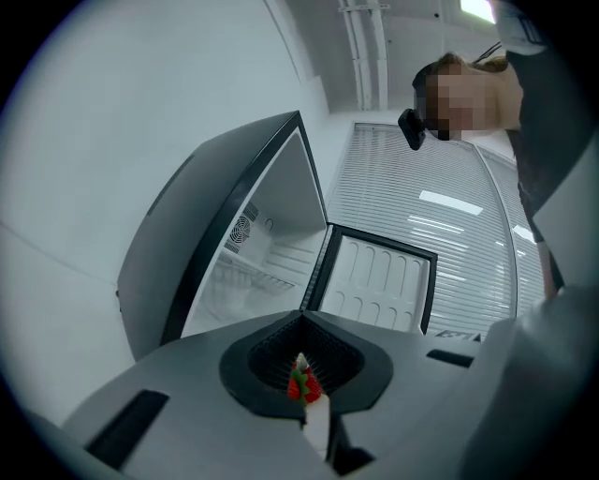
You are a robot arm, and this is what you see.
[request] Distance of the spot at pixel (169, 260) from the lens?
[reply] 125 mm
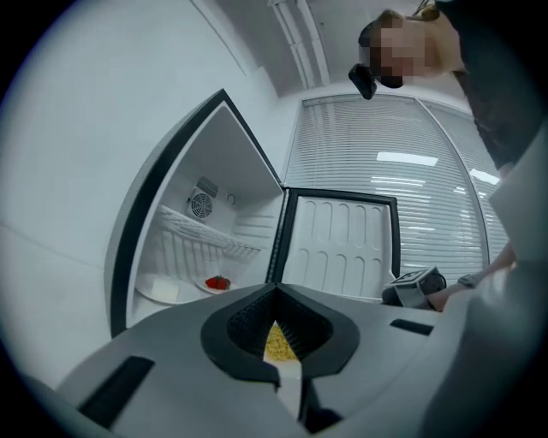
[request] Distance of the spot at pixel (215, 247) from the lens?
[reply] 473 mm
